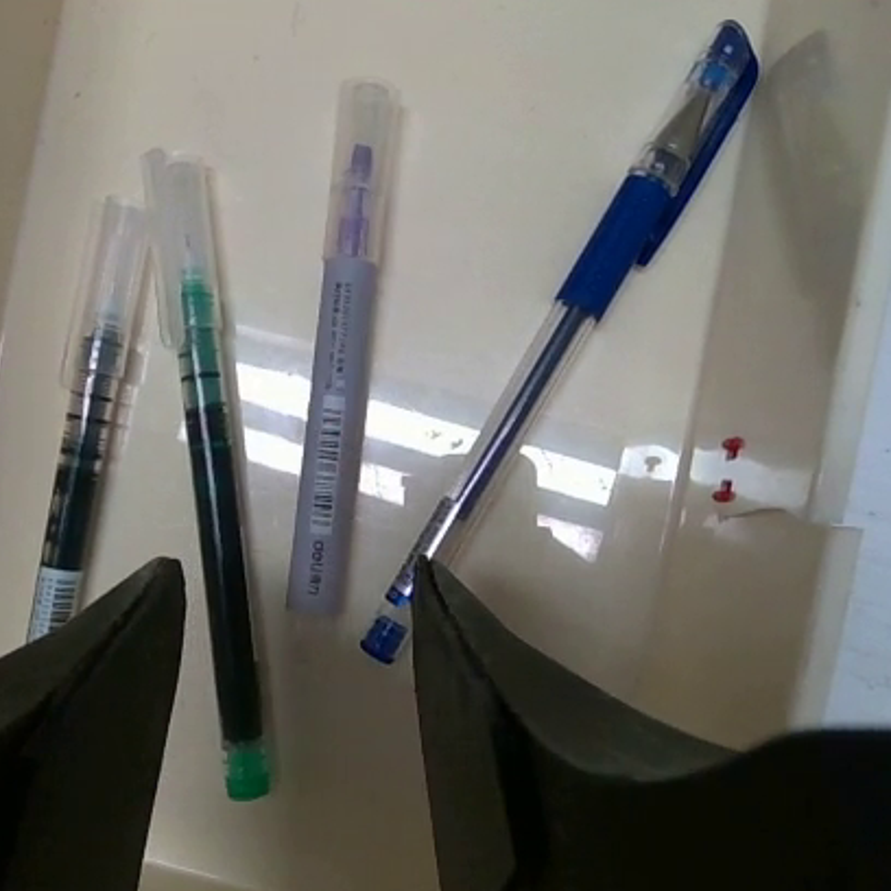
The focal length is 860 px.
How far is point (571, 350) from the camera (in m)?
0.181
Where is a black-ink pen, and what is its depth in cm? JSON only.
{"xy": [79, 485], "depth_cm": 19.3}
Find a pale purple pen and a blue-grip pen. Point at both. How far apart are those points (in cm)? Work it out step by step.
Pale purple pen: pixel (337, 387), depth ≈ 18.6 cm
Blue-grip pen: pixel (595, 298), depth ≈ 17.6 cm
Gap across the image ≈ 5.6 cm
Depth gap = 18.6 - 17.6 = 1.0 cm
Total distance = √(gap across the image² + depth gap²) = √(5.6² + 1.0²) = 5.7 cm
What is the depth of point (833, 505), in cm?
10.6
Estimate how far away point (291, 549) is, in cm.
19.1
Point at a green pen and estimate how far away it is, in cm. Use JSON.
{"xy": [215, 562], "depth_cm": 18.8}
